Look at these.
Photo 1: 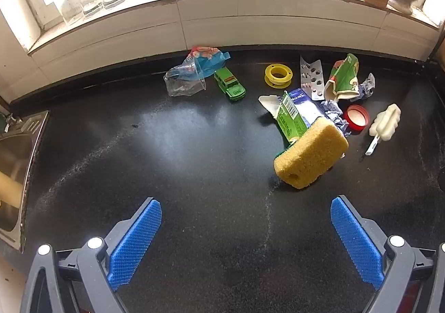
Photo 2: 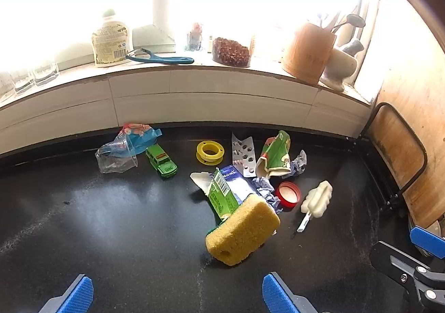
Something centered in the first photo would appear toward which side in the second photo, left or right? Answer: Left.
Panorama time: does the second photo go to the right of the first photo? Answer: Yes.
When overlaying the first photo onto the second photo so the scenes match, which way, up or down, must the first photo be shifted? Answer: Down.
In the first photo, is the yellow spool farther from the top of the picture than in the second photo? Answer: No.
